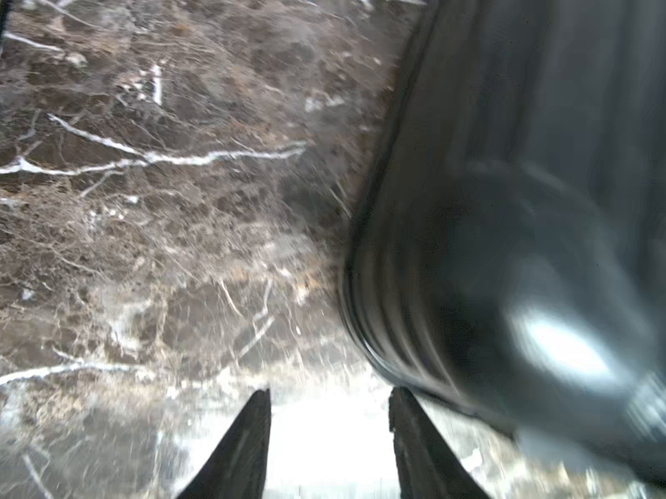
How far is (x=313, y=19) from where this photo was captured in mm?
306

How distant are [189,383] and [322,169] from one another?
0.727 ft

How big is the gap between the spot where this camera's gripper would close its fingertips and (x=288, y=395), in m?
0.18

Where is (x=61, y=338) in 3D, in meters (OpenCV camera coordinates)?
(-0.220, 0.067, 0.224)

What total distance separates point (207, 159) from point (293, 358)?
19.4 cm

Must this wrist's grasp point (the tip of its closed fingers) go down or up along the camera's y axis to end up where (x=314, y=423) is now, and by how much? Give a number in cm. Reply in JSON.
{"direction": "down", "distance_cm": 10.0}

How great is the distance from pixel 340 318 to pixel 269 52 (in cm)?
26.9

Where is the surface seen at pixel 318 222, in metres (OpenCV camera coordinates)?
(-0.015, -0.025, 0.280)

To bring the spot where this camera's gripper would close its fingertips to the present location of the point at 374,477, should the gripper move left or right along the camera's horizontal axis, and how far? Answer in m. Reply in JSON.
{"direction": "right", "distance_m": 0.040}

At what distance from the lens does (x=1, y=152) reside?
9.01 inches

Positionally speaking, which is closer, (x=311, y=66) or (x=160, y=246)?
(x=160, y=246)

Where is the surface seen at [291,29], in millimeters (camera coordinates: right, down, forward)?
(-45, -224, 299)

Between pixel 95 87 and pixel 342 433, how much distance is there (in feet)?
1.23

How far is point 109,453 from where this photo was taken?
22.2cm

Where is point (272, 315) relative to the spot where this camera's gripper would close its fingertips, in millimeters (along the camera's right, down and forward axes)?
(-55, 9, 164)

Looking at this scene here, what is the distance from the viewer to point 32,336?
22.0 cm

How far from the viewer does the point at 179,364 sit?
24.0 cm

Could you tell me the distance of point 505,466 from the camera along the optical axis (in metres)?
0.29

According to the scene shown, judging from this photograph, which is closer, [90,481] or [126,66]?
[90,481]

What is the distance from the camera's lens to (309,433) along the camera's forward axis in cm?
25.6

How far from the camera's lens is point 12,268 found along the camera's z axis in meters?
0.22

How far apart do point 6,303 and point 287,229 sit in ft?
0.75

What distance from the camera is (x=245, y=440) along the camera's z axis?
70 millimetres

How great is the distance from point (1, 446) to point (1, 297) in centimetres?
10.5
